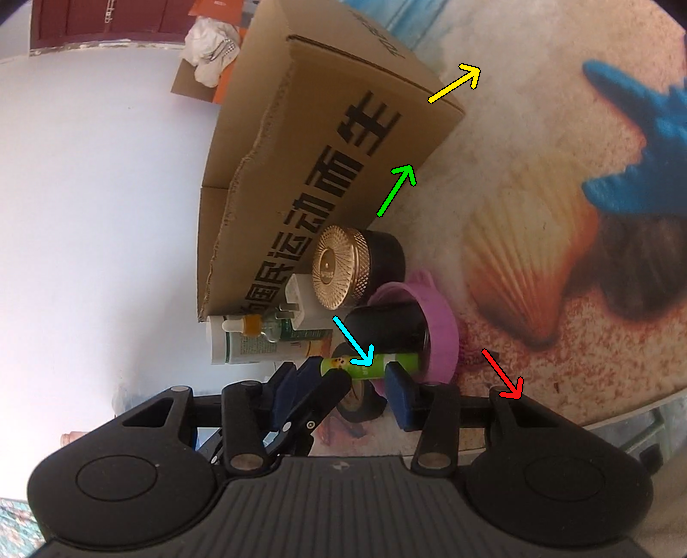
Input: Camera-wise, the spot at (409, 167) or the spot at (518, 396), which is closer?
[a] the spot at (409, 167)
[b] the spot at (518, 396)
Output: b
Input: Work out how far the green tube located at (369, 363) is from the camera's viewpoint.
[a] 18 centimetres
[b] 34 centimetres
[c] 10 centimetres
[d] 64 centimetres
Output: a
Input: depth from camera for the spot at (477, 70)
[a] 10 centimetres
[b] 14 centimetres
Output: b
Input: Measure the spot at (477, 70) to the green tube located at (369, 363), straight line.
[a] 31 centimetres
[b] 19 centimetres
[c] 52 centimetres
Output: b
